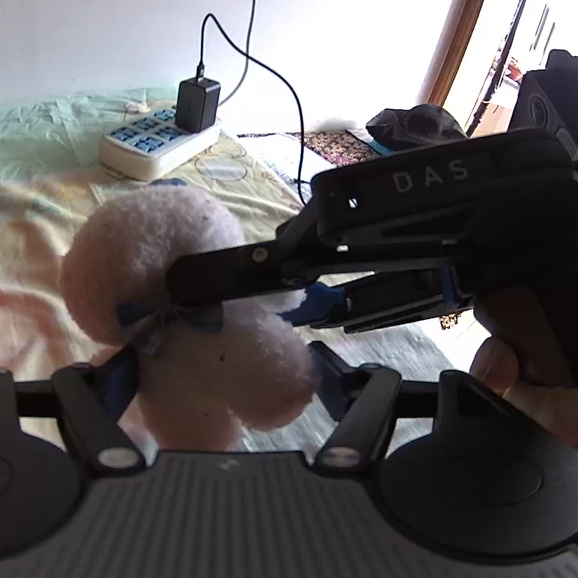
The direct distance between the yellow sheet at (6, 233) and the black charger at (198, 104) works out to 27 centimeters.
The width of the black charger is 5 centimeters.
The Euclidean distance from the white power strip at (159, 146) to the white plush rabbit at (169, 273) measures 34 centimeters.
Comparing the white plush rabbit with the white power strip, the object at greater depth is the white power strip.
